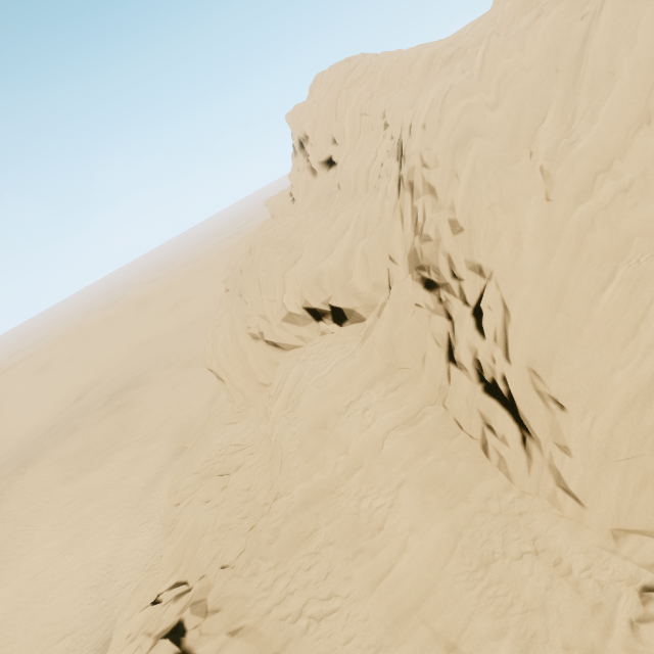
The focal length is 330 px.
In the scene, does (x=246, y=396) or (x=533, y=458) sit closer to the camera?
(x=533, y=458)

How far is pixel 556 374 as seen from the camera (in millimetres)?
10172

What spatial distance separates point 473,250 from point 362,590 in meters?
11.9

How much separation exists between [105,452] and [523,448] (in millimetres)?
47154

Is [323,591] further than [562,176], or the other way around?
[562,176]

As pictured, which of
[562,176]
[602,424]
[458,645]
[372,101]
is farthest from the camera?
[372,101]

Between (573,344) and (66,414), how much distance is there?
3376 inches

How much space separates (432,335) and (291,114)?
74.8 feet

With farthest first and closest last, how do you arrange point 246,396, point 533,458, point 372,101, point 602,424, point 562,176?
point 246,396, point 372,101, point 562,176, point 533,458, point 602,424

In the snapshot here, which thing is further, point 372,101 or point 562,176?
point 372,101

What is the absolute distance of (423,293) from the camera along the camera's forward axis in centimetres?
1545

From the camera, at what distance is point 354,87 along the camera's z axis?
22453 mm

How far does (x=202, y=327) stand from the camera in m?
78.2

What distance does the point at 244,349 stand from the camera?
73.1ft

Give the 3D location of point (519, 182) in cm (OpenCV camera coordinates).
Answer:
(748, -562, 1270)

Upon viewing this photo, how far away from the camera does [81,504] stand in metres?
34.8

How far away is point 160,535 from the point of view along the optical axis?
29.1m

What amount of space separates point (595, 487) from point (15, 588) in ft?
144

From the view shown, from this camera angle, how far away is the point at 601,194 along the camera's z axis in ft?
38.3

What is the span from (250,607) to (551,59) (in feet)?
79.7

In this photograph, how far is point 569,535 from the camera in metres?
9.77

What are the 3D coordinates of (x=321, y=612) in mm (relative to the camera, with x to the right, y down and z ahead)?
(-167, 8468, 9695)

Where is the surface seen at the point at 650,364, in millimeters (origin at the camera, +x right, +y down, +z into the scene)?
(9079, 1047, 9180)
